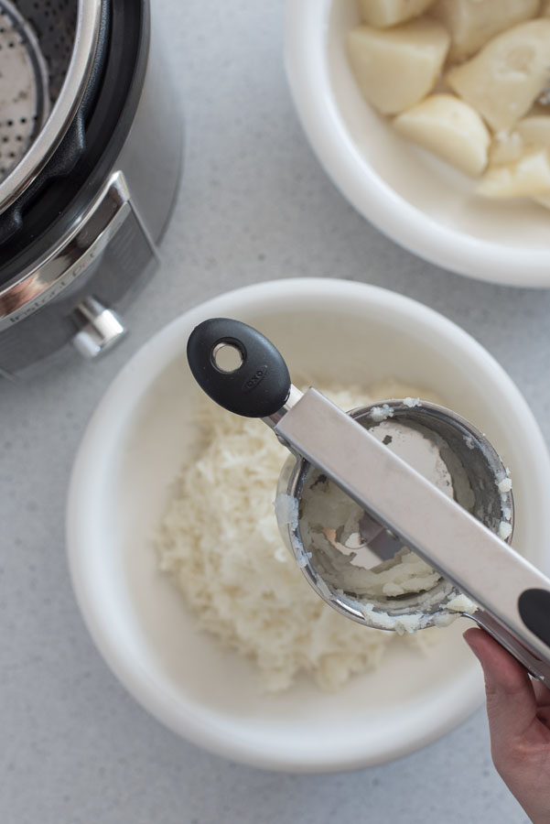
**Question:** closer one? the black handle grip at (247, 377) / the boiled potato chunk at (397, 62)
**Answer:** The black handle grip is in front.

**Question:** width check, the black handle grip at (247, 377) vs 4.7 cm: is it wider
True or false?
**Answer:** False

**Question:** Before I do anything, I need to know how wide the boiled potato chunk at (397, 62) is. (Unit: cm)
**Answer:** Roughly 4.6 cm.

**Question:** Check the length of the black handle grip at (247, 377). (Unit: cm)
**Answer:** It's 4.7 cm long.

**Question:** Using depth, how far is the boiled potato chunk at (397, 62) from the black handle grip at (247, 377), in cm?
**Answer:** Just about 21.8 cm.

